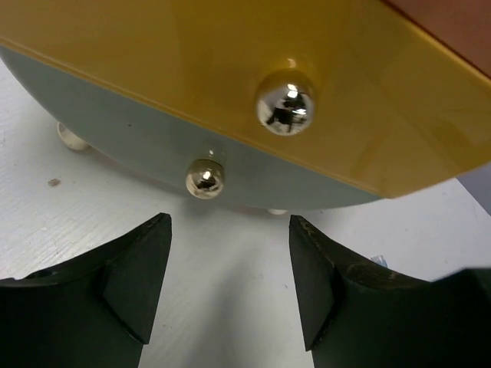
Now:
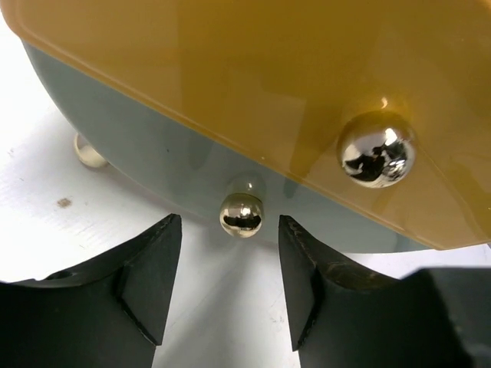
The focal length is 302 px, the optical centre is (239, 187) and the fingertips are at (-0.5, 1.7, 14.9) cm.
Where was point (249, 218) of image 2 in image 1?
[211, 181]
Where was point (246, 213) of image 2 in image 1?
[208, 176]
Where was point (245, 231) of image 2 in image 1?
[209, 192]
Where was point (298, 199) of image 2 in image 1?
[251, 161]
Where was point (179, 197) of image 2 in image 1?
[152, 169]
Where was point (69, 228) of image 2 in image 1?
[60, 204]
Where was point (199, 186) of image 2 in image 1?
[165, 156]
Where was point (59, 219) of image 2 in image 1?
[51, 197]
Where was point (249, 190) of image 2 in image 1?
[211, 156]
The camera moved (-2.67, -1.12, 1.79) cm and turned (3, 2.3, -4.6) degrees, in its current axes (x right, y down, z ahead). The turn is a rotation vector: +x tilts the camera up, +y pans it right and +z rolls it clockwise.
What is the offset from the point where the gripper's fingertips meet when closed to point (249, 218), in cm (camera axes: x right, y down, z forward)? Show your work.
In image 1: (211, 181)
Lens distortion: small
Corrected for the turn = (211, 181) rotated by (-3, -2.3, 4.6) degrees = (199, 194)
Disparity in x = 199 - 249 = -50 px
Pixels from centre = 199 - 239 = -40 px
Depth = (focal length · move right - pixels from centre · move ahead) / disparity = (302 · (-2.67) - (-40) · 1.79) / (-50) = (-806.34 - (-71.6)) / (-50) = -734.74 / (-50) = 14.7 cm
Right of the camera = (x - centre x) · depth / focal length = (249 - 239) · 14.7 / 302 = 0.5 cm
Down from the camera = (y - centre y) · depth / focal length = (218 - 187) · 14.7 / 302 = 1.5 cm
Offset = (right, down, depth) - fingertips = (0.5, 1.5, 14.7) - (-0.5, 1.7, 14.9) = (1.0, -0.2, -0.2) cm
If I closed now, would that point be between the fingertips? yes
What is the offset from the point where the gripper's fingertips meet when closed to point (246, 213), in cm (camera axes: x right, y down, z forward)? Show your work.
In image 1: (208, 176)
Lens distortion: small
Corrected for the turn = (208, 176) rotated by (-3, -2.3, 4.6) degrees = (196, 189)
Disparity in x = 196 - 246 = -50 px
Pixels from centre = 196 - 239 = -43 px
Depth = (focal length · move right - pixels from centre · move ahead) / disparity = (302 · (-2.67) - (-43) · 1.79) / (-50) = (-806.34 - (-76.97)) / (-50) = -729.37 / (-50) = 14.6 cm
Right of the camera = (x - centre x) · depth / focal length = (246 - 239) · 14.6 / 302 = 0.3 cm
Down from the camera = (y - centre y) · depth / focal length = (213 - 187) · 14.6 / 302 = 1.3 cm
Offset = (right, down, depth) - fingertips = (0.3, 1.3, 14.6) - (-0.5, 1.7, 14.9) = (0.8, -0.4, -0.3) cm
If I closed now, would that point be between the fingertips? yes
